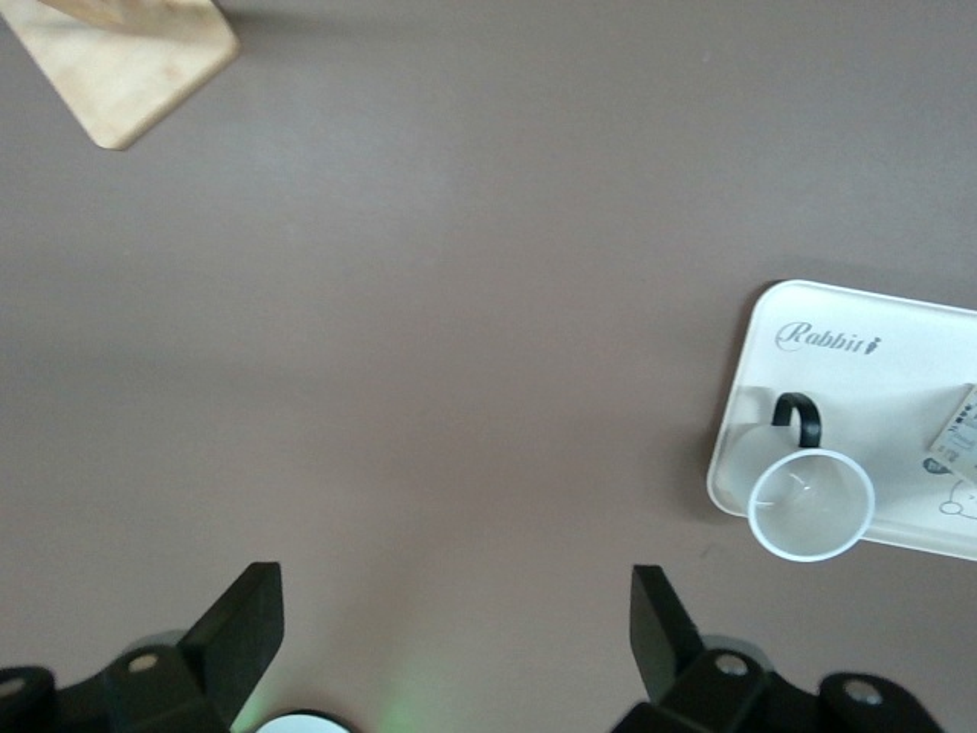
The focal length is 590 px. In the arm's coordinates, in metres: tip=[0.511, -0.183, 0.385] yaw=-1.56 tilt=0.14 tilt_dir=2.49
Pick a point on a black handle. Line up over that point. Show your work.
Black handle: at (791, 400)
Spot straight below the gripper: (517, 358)
Error right in the image ≈ 0.229 m
Error up in the image ≈ -0.029 m
Image right, in the arm's axes = (cos(yaw), sin(yaw)) = (cos(-1.56), sin(-1.56)) = (0.011, -1.000)
Image up, in the arm's axes = (-sin(yaw), cos(yaw)) = (1.000, 0.011)
Move = error right · image right + error up · image up = 0.229 · (0.011, -1.000) + (-0.029) · (1.000, 0.011) = (-0.026, -0.229) m
New position = tip + move = (0.511, -0.183) + (-0.026, -0.229) = (0.485, -0.412) m
Length of the move = √((-0.026)² + (-0.229)²) = 0.230 m
Lined up to begin with (within 0.02 m)? 0.230 ≥ 0.02, so no
